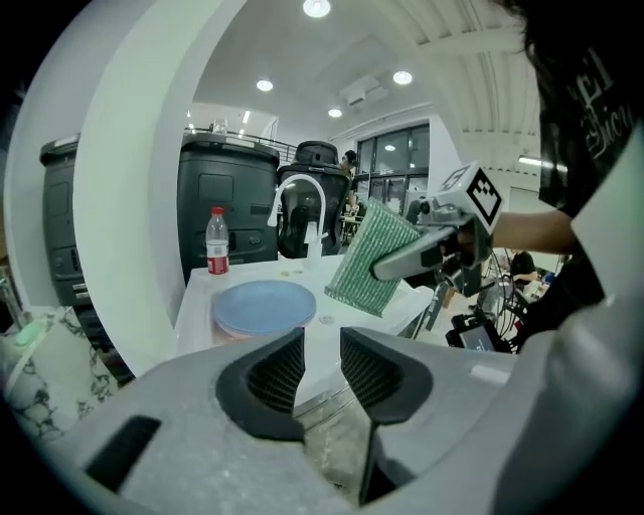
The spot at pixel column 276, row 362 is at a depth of 7.3cm.
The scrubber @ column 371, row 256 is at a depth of 16.7cm.
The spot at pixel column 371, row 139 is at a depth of 569.7cm.
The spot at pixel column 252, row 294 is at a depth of 41.8cm.
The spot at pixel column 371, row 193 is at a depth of 635.5cm.
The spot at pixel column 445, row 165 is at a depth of 341.5cm.
